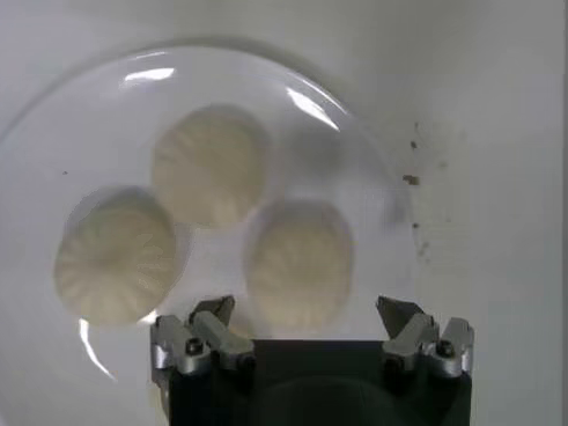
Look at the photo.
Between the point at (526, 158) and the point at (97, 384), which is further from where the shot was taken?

The point at (526, 158)

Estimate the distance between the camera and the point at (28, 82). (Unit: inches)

10.6 inches

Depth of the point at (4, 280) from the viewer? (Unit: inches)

10.0 inches

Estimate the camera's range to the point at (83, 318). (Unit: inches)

10.3 inches

